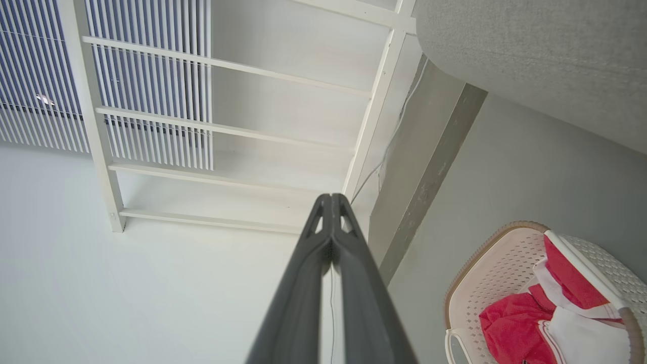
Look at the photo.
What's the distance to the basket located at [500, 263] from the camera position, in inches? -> about 16.2in
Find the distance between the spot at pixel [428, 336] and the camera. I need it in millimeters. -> about 729mm
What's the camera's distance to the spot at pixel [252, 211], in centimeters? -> about 104.4cm
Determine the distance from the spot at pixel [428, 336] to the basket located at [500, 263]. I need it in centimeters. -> about 45.5cm
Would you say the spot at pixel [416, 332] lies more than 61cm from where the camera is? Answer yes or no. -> yes
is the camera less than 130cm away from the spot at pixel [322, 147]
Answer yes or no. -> yes
